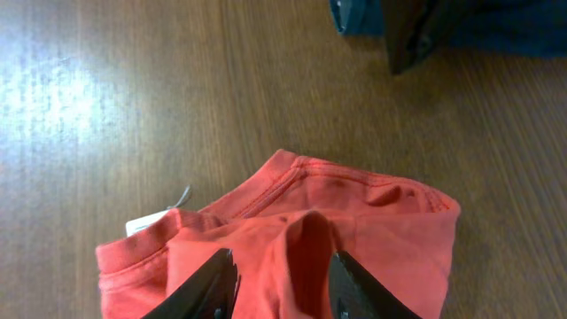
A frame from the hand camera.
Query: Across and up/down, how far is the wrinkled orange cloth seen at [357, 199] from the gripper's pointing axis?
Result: 4.6 centimeters to the right, then 2.5 centimeters down
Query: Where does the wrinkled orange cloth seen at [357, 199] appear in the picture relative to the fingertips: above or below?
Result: above
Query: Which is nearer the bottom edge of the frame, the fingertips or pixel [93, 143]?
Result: the fingertips
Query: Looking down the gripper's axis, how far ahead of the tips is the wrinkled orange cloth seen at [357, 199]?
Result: 7.8 centimeters
